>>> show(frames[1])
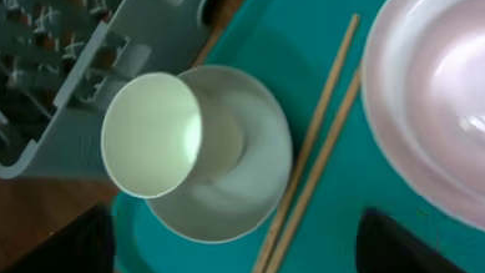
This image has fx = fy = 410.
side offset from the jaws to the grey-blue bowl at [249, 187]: right by 1.1 cm
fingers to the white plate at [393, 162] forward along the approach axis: 13.5 cm
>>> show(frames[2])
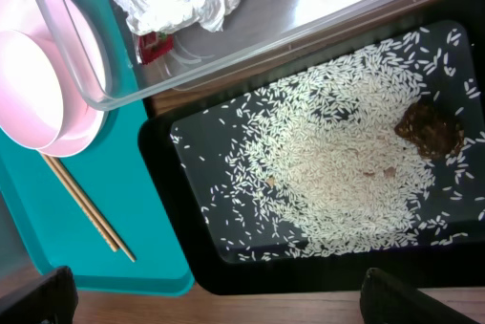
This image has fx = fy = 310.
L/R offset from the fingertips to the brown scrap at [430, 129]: right by 14.2 cm
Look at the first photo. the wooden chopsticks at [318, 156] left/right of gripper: right
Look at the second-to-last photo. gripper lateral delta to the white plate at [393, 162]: right by 9.8 cm
